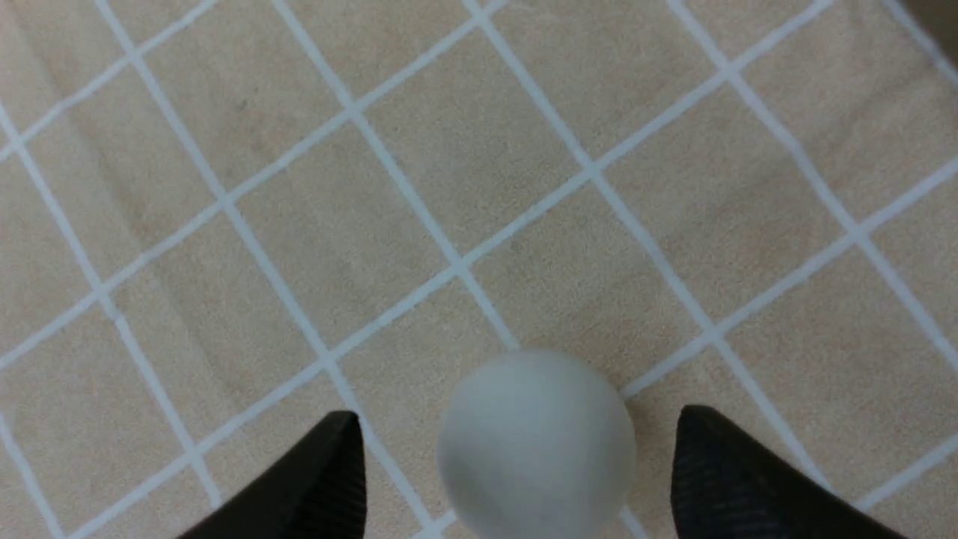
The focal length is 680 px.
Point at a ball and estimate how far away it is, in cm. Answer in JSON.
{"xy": [537, 433], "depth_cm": 12.2}
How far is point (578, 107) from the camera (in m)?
0.164
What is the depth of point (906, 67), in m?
0.156
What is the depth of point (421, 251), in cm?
16.4
